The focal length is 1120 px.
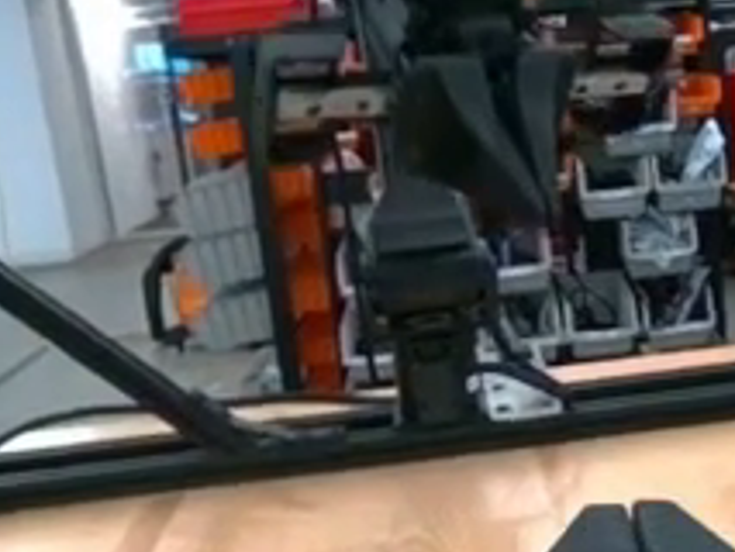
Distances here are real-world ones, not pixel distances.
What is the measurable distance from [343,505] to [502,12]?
33.2cm

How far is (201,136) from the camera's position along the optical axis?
109.26 inches

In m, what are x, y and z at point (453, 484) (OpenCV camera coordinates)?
(0.055, 0.130, 0.684)

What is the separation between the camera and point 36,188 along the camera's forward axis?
5069 millimetres

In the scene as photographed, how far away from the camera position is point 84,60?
509.1 centimetres

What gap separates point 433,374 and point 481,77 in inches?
12.69

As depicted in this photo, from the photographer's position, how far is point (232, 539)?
0.651m

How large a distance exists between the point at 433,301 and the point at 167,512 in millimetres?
213

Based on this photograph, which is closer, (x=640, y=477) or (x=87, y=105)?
(x=640, y=477)

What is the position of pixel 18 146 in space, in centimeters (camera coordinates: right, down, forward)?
(-146.5, -54.0, 505.6)

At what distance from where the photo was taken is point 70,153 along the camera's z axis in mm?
5107

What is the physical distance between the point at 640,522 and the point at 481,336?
727 millimetres

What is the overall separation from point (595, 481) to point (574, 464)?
33mm

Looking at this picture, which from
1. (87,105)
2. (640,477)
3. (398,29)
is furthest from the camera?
(87,105)

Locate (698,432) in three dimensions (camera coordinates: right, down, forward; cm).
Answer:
(21.8, 10.3, 70.8)

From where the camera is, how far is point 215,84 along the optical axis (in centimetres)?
273.4

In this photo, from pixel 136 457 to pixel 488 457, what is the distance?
9.41 inches

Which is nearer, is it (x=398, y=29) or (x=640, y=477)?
(x=398, y=29)

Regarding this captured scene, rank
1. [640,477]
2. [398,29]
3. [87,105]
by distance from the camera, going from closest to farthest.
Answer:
1. [398,29]
2. [640,477]
3. [87,105]

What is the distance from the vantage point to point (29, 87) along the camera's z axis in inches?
198.34

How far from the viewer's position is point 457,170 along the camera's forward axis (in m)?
0.457

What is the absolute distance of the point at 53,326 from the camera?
0.722 m
